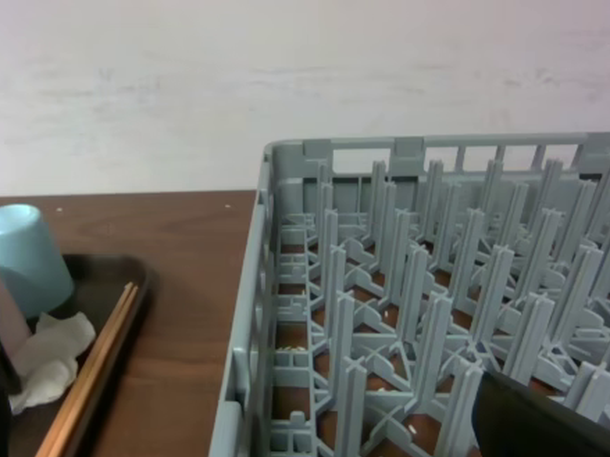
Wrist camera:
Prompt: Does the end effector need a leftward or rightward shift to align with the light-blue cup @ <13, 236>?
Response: Left

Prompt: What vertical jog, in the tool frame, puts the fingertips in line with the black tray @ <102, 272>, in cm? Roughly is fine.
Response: 14cm down

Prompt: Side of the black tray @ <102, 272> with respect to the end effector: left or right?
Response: Left

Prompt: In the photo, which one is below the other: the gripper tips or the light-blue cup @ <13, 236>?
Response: The gripper tips

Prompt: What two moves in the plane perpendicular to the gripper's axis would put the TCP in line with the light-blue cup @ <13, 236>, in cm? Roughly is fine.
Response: 19cm left, 7cm down

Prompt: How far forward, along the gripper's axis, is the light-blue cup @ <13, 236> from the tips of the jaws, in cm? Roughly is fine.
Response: 26cm

